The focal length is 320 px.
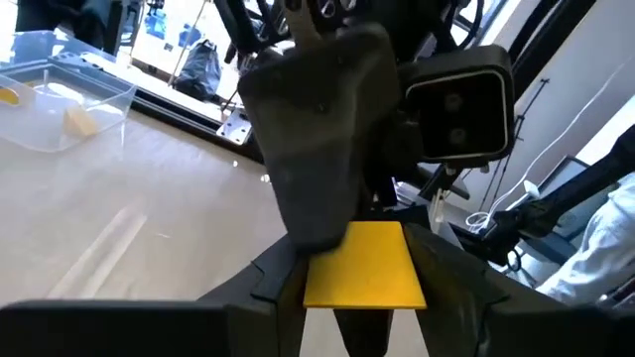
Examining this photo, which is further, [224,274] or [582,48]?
[582,48]

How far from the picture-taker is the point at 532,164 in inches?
125.58

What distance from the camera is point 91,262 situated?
30.1cm

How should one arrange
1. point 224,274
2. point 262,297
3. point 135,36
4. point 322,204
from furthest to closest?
point 135,36, point 224,274, point 322,204, point 262,297

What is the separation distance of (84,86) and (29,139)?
18.3cm

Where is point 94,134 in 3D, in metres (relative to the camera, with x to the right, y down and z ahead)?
(-0.322, -0.068, 0.454)

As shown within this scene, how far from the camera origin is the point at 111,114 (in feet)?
1.569

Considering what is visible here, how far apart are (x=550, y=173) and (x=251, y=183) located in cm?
337.5

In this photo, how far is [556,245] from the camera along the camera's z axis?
2405mm

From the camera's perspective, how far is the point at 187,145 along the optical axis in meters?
0.556

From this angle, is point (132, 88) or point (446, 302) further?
point (132, 88)

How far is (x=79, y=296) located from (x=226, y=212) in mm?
205

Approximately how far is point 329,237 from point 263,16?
102 mm

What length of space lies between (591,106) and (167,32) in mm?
3870

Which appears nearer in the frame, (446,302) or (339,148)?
(446,302)

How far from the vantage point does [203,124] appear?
2.043 ft

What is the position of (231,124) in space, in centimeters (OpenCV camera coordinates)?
(-18.3, -11.9, 66.2)

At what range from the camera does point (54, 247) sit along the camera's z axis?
0.295m

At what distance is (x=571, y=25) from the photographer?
51.1 centimetres

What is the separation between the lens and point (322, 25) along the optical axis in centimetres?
12.8

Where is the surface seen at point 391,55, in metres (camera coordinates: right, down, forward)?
(0.026, -0.046, 0.115)

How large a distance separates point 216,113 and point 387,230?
2.161 feet

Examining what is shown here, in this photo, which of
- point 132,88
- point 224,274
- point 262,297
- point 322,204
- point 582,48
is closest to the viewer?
point 262,297
